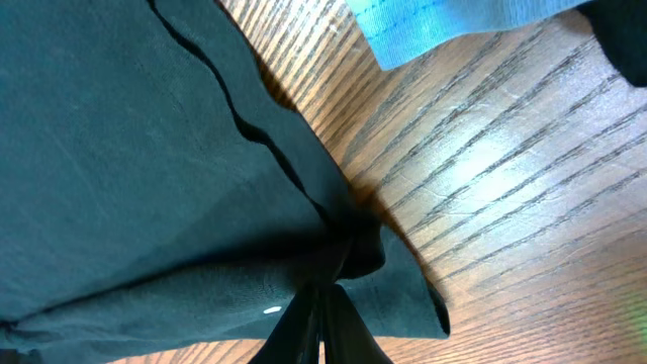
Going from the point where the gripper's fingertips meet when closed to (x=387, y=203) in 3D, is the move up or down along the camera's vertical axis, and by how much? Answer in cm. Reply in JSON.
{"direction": "up", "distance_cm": 2.6}

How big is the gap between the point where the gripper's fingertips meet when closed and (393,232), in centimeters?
4.6

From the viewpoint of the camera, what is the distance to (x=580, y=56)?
0.079 m

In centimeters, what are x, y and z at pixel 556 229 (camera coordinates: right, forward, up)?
(7.9, 10.9, -1.6)

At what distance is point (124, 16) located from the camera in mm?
101

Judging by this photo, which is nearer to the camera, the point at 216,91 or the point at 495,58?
the point at 495,58

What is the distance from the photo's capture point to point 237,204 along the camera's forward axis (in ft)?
0.458

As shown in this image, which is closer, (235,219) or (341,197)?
(341,197)

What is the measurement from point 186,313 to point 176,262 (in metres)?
0.031

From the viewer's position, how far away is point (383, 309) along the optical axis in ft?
0.482

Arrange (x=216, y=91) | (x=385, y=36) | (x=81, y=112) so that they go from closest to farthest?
(x=385, y=36) → (x=216, y=91) → (x=81, y=112)

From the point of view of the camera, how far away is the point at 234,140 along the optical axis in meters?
0.117

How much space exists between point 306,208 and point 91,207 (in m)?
0.126

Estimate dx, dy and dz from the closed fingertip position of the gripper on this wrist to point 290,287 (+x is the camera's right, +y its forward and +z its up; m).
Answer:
(-0.012, 0.038, -0.009)

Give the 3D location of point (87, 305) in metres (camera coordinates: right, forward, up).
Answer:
(-0.163, 0.227, -0.088)

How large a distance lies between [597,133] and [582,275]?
5.9cm

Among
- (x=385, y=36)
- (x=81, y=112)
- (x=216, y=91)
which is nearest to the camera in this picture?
(x=385, y=36)

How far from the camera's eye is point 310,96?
0.340 ft

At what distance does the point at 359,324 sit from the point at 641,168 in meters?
0.092

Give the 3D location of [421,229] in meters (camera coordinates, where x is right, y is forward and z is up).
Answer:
(0.038, 0.124, -0.018)

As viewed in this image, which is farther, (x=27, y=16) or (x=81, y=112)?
(x=81, y=112)

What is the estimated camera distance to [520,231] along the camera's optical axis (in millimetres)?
113

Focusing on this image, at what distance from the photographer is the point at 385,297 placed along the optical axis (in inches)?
5.62

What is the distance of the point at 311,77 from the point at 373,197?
1.92 inches

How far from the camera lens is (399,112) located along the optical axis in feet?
0.327

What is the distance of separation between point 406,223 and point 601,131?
0.064 m

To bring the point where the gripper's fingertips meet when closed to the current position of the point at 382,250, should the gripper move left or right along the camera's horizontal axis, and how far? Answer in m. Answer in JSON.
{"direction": "right", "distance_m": 0.024}
